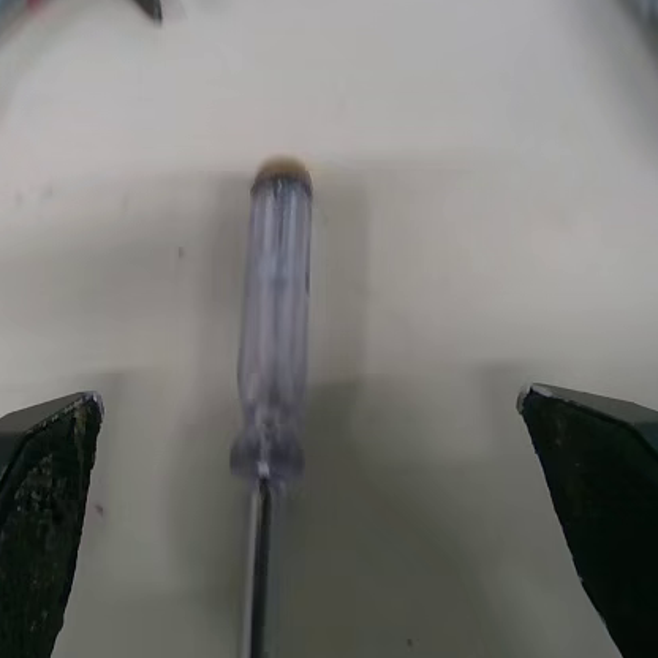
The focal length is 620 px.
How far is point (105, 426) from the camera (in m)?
0.109
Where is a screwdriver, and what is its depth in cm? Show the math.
Location: (266, 454)
Edge pixels: (235, 441), (300, 444)
Apparent size = √((300 − 235)² + (444 − 441)²) = 65 px
True size ≈ 1.1 cm
Distance from the camera = focal length × true size / apparent size = 620 × 1.1 / 65 = 10.5 cm
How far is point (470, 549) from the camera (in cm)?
9.9
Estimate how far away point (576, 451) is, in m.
0.085
